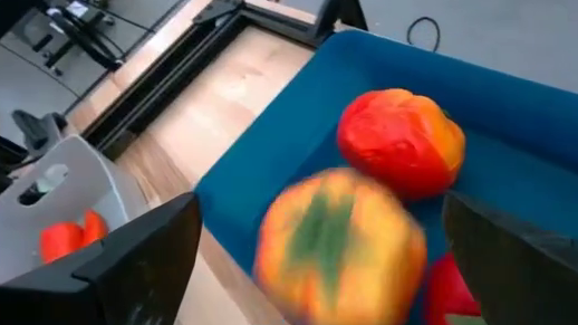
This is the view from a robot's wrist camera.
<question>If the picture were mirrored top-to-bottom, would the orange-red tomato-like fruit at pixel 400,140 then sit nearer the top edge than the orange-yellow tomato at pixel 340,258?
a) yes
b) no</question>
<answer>b)</answer>
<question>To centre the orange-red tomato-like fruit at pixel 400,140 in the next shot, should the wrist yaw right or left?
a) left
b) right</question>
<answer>b)</answer>
